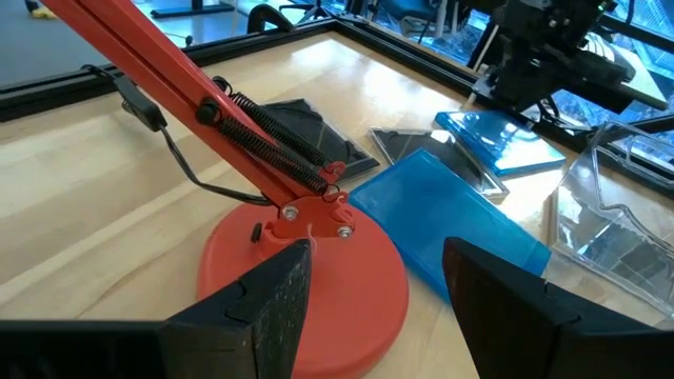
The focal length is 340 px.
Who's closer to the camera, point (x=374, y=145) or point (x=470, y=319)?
point (x=470, y=319)
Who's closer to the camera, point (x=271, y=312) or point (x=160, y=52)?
point (x=271, y=312)
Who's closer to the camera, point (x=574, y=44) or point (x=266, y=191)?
point (x=266, y=191)
